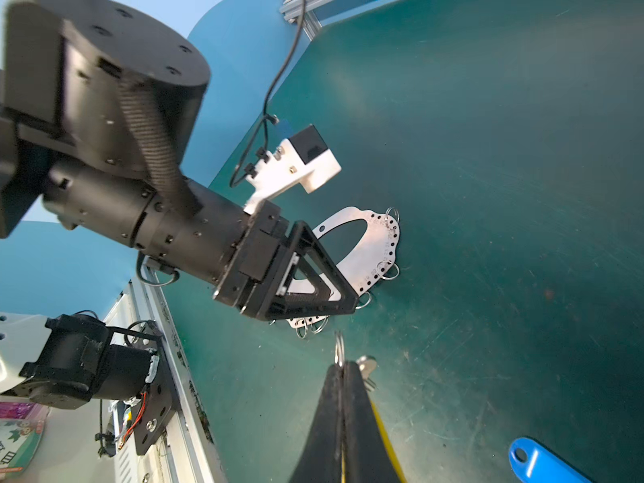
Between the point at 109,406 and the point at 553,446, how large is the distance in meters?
0.57

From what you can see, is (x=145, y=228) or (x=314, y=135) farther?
(x=314, y=135)

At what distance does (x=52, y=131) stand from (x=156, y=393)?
0.38 m

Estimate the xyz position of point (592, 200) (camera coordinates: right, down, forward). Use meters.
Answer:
(0.206, -0.029, 0.190)

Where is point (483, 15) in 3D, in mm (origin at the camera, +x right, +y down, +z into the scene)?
(228, -298, 346)

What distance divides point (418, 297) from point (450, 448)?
0.330 feet

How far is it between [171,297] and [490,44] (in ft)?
2.06

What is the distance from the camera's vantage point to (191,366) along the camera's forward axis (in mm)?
402

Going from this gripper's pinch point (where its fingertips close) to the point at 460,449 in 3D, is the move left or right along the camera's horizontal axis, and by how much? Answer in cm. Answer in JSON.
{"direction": "right", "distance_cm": 8.8}

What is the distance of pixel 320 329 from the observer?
29.3cm

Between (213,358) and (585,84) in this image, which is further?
(213,358)

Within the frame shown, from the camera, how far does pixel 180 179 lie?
0.14 m

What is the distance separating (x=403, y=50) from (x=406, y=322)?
0.42 m

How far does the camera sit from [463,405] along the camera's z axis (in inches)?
7.59

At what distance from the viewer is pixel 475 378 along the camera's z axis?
0.19m

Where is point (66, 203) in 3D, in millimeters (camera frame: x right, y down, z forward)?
(-135, -19, 153)

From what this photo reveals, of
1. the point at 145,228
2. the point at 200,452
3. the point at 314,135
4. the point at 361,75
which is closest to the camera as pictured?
the point at 145,228

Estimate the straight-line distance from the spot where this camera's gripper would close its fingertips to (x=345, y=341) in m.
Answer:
0.18

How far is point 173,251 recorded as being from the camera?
165 mm

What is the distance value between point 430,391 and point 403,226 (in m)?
0.14

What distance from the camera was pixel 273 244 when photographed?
6.44 inches

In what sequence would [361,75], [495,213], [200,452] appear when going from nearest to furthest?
[495,213]
[200,452]
[361,75]

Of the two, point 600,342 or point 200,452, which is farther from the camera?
point 200,452

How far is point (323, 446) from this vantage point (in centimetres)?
6.5

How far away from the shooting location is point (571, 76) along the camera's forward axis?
0.774ft

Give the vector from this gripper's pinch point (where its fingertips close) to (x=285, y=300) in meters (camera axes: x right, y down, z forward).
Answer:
(-0.028, -0.010, 0.077)

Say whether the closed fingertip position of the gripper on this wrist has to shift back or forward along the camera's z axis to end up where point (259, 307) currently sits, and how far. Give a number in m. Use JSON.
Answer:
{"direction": "forward", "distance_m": 0.064}
